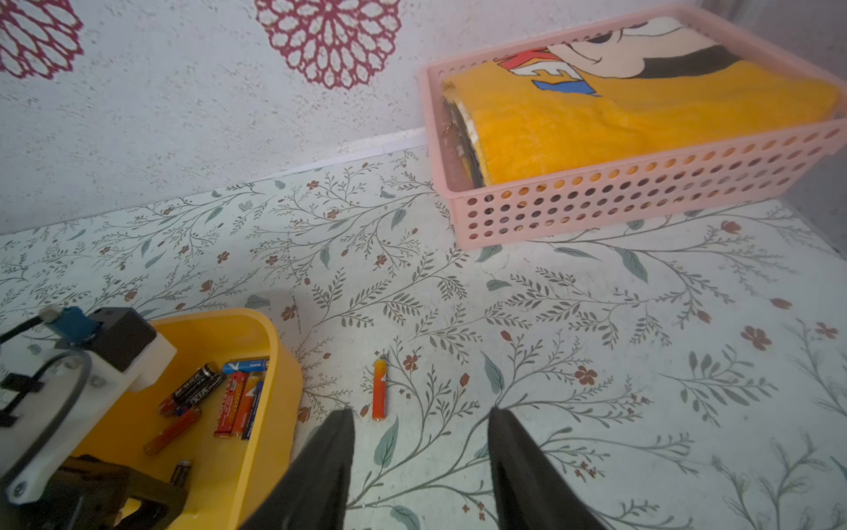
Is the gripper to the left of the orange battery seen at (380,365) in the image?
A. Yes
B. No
B
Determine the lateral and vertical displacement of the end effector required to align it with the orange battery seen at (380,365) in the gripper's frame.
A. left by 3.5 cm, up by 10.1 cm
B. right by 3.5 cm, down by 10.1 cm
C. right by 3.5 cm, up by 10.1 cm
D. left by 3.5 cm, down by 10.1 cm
D
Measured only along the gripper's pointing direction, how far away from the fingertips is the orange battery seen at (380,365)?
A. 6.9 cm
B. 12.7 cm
B
